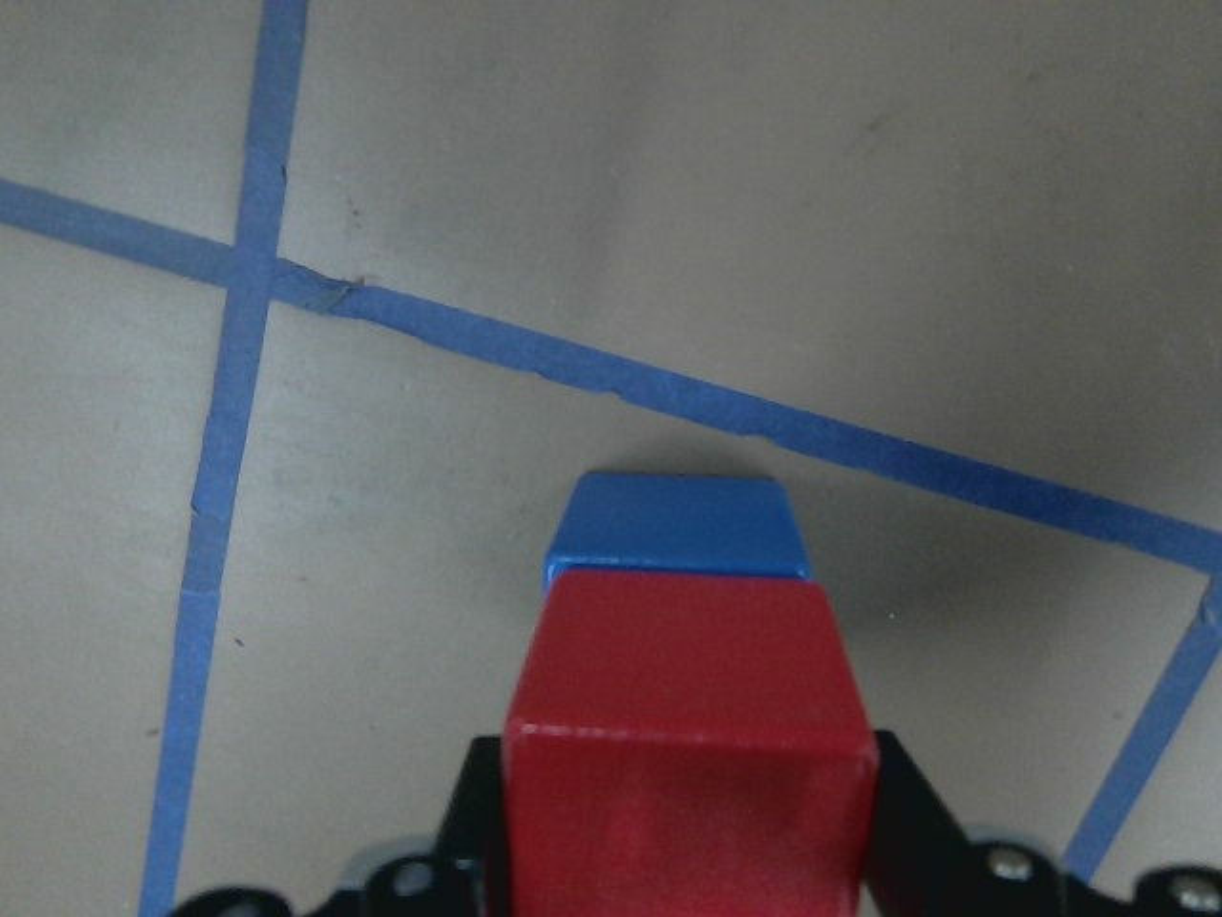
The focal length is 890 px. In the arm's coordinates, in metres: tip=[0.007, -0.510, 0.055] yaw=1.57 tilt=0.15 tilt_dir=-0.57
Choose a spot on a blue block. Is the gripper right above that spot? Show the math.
Blue block: at (669, 524)
Where the gripper would land: (680, 778)
Offset right in the picture: about -0.002 m
Offset up in the picture: about 0.039 m
Picture right, in the arm's axes = (cos(yaw), sin(yaw)) = (cos(1.57), sin(1.57)) = (0.001, 1.000)
Picture up, in the arm's axes = (-sin(yaw), cos(yaw)) = (-1.000, 0.001)
Move = offset right * picture right + offset up * picture up = -0.002 * (0.001, 1.000) + 0.039 * (-1.000, 0.001) = (-0.039, -0.002) m
Goal = tip + move = (0.007, -0.510) + (-0.039, -0.002) = (-0.032, -0.512) m
Length of the move = sqrt((-0.039)^2 + (-0.002)^2) = 0.039 m
Lined up (within 0.02 m)? 0.039 >= 0.02, so no
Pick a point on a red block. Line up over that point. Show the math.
Red block: at (694, 755)
Where the gripper would land: (680, 778)
Offset right in the picture: about 0.003 m
Offset up in the picture: about 0.026 m
Picture right, in the arm's axes = (cos(yaw), sin(yaw)) = (cos(1.57), sin(1.57)) = (0.001, 1.000)
Picture up, in the arm's axes = (-sin(yaw), cos(yaw)) = (-1.000, 0.001)
Move = offset right * picture right + offset up * picture up = 0.003 * (0.001, 1.000) + 0.026 * (-1.000, 0.001) = (-0.026, 0.003) m
Goal = tip + move = (0.007, -0.510) + (-0.026, 0.003) = (-0.019, -0.507) m
Length of the move = sqrt((-0.026)^2 + 0.003^2) = 0.026 m
Already lined up (within 0.02 m)? 0.026 >= 0.02, so no
